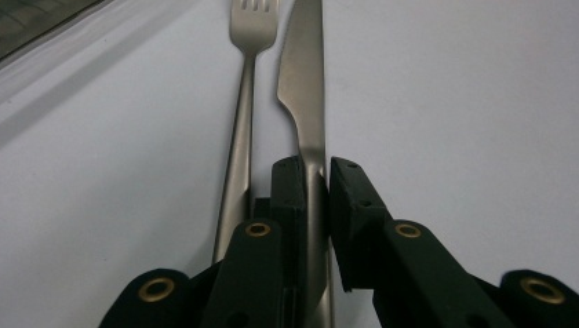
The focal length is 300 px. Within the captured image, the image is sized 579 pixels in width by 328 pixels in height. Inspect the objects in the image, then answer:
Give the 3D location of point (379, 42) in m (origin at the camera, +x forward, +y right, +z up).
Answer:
(0.158, 0.048, 0.065)

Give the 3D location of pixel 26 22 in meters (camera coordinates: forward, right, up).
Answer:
(0.122, -0.108, 0.058)

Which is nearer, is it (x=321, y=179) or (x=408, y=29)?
(x=321, y=179)

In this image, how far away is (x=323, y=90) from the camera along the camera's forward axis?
129 mm

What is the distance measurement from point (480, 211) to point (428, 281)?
0.088 meters

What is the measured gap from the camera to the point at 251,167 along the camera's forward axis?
0.341 feet

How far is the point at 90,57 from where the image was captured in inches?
5.16

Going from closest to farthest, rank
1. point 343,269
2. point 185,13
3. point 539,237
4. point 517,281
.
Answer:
point 517,281 → point 343,269 → point 539,237 → point 185,13

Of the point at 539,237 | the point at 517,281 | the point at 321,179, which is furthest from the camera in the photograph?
the point at 539,237

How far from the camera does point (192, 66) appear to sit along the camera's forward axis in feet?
0.446

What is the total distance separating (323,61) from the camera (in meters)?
0.139

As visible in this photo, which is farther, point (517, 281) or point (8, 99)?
point (8, 99)

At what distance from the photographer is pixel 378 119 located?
13.5cm

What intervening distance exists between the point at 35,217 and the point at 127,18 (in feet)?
0.326

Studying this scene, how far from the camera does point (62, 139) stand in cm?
11.3

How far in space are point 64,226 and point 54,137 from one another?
3.7cm

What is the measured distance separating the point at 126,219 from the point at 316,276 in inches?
2.67

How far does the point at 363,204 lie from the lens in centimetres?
7.5

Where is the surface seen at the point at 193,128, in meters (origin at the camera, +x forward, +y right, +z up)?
(0.122, -0.039, 0.014)

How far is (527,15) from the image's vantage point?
0.185 metres

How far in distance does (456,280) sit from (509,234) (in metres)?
0.088

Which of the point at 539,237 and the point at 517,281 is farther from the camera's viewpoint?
the point at 539,237

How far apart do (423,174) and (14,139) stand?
16.1cm
